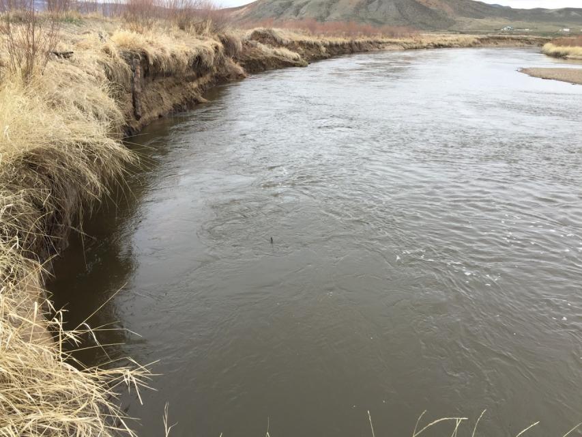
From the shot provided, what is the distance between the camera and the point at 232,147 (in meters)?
8.60

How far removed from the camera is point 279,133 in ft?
32.0

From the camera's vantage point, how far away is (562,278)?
433cm

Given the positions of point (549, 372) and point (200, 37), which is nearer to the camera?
point (549, 372)

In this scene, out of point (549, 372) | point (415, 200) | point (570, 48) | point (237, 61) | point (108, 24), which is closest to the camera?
point (549, 372)

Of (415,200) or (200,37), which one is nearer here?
(415,200)

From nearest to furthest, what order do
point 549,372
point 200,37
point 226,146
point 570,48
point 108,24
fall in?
1. point 549,372
2. point 226,146
3. point 108,24
4. point 200,37
5. point 570,48

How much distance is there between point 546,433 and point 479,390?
446mm

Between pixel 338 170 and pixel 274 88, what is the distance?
1033 cm

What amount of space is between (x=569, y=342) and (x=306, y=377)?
7.60 ft

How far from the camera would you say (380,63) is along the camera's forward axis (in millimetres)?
28469

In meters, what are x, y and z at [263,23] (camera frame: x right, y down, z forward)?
(-2.98, -21.30, 43.47)

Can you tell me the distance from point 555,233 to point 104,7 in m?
15.8

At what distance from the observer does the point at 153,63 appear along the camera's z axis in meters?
10.9

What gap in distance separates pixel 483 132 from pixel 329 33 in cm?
4029

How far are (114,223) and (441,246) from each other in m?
4.30

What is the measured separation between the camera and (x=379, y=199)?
6.16m

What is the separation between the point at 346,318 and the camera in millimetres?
3654

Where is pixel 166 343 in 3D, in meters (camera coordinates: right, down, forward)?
(-1.05, 1.05, 3.35)

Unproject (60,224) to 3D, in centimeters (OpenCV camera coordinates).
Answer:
(-249, 6, 430)

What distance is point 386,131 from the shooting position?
1013 centimetres

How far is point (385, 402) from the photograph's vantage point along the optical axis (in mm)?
2844
